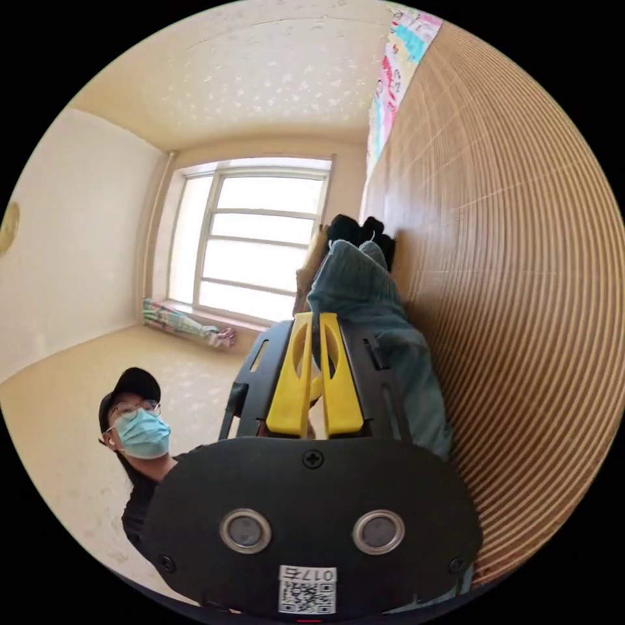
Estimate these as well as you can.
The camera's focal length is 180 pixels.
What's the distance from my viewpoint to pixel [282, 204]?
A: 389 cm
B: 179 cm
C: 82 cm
B: 179 cm
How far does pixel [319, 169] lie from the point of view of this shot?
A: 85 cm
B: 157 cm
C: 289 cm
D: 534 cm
B: 157 cm
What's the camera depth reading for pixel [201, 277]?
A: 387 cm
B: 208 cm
B: 208 cm
